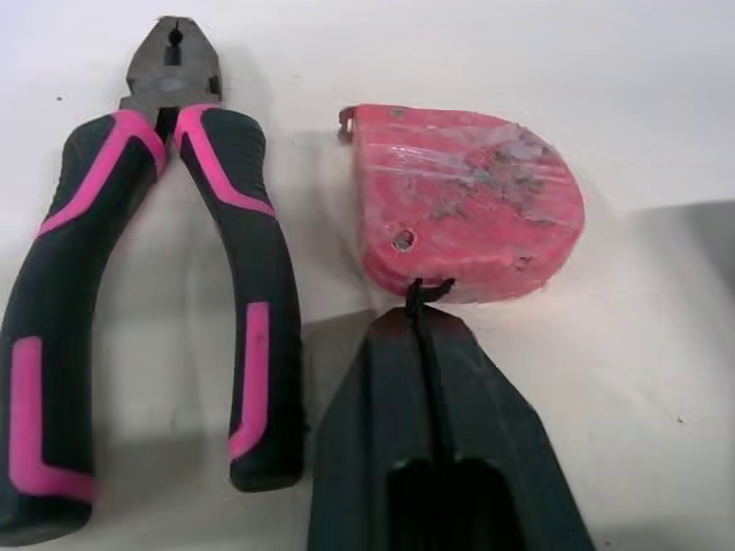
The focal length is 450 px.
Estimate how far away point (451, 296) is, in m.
0.104
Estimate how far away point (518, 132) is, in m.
0.122
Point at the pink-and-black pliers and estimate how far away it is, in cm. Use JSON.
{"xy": [260, 276], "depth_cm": 9.2}
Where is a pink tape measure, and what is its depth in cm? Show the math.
Pixel: (464, 208)
Edge pixels: (358, 203), (582, 203)
Apparent size = 582 - 358 = 224 px
Actual size ~ 5.5 cm
Depth = focal length * actual size / apparent size = 450 * 5.5 / 224 = 11.0 cm
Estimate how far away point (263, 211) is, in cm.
10.3
